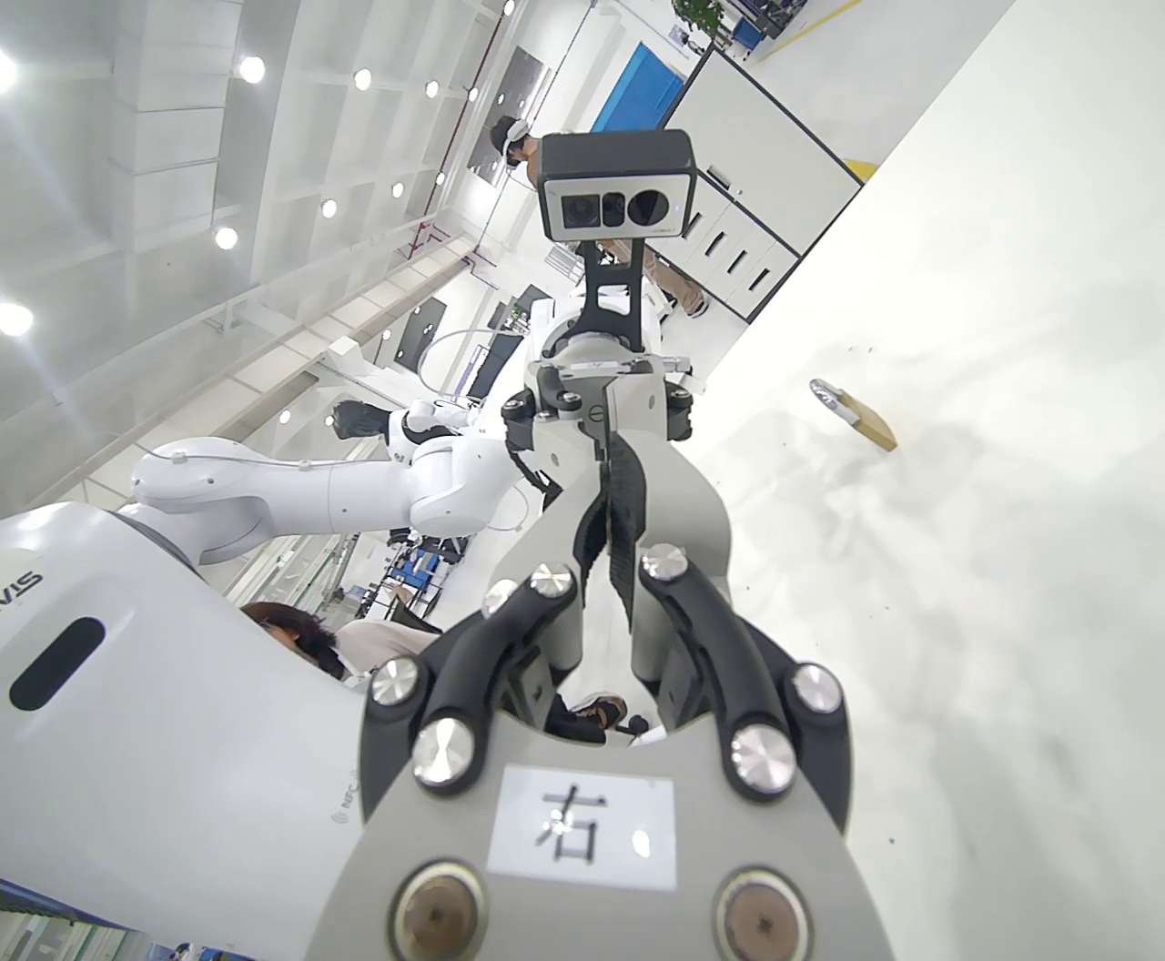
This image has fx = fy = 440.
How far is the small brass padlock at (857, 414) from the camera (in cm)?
28.4
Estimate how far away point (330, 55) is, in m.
3.32
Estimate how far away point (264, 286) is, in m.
4.03
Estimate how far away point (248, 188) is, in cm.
343.7
